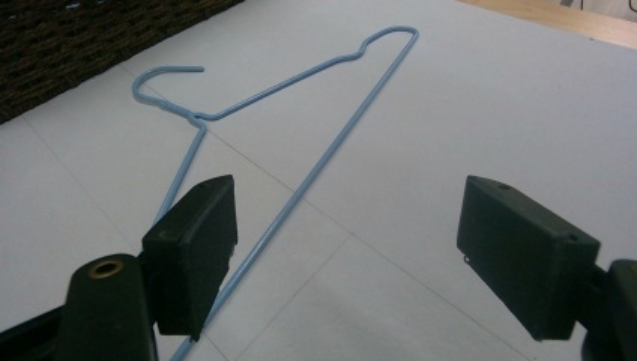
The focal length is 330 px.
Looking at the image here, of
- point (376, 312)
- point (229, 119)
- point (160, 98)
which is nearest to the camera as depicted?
point (376, 312)

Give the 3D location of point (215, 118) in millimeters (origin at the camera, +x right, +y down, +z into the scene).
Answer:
(-82, -49, 261)

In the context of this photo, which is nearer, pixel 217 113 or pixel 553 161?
pixel 553 161

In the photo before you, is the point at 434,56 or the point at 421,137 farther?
the point at 434,56

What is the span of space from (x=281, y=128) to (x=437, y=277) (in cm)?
15.1

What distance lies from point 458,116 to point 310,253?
0.512 ft

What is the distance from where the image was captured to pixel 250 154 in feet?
0.780

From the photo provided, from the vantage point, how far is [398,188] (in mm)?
212

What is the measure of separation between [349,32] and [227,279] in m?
0.265

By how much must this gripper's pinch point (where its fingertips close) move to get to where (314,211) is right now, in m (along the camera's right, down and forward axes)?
(-0.011, 0.013, 0.093)

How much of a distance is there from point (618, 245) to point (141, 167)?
0.302 meters

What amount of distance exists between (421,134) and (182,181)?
0.173 m

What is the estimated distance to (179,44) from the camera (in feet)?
1.096

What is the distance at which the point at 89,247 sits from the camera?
199mm

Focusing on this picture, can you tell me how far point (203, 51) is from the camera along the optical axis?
323 mm

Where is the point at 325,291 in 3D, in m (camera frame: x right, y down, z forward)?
(0.004, 0.059, 0.174)

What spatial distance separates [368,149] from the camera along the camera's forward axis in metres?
0.234

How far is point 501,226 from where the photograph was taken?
0.081 meters

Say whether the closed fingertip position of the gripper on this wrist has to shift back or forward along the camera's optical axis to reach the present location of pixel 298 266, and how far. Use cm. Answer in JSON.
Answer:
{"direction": "forward", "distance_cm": 7.1}

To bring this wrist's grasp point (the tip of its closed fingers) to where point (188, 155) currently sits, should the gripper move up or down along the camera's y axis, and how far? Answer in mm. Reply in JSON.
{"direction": "up", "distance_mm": 24}

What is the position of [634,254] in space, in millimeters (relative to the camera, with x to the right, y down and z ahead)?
(171, 41, 176)

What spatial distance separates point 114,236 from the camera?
0.202 meters

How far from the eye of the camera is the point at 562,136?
230mm

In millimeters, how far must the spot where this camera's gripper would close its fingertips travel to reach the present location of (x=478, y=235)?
43

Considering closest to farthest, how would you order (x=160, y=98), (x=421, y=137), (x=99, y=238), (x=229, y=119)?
(x=99, y=238)
(x=421, y=137)
(x=229, y=119)
(x=160, y=98)

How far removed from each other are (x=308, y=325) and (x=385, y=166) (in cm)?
11.4

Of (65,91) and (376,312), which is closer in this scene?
(376,312)
